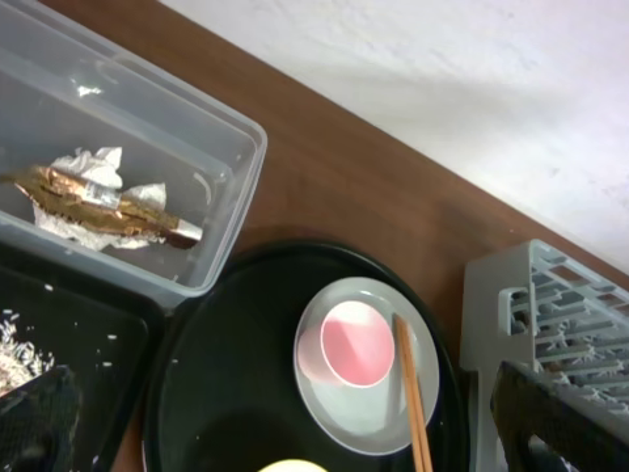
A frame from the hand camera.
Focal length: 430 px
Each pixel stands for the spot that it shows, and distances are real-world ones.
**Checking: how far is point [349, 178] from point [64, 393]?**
52.5 centimeters

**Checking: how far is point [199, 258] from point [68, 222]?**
12.2 centimeters

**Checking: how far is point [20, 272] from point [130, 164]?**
15.0 centimeters

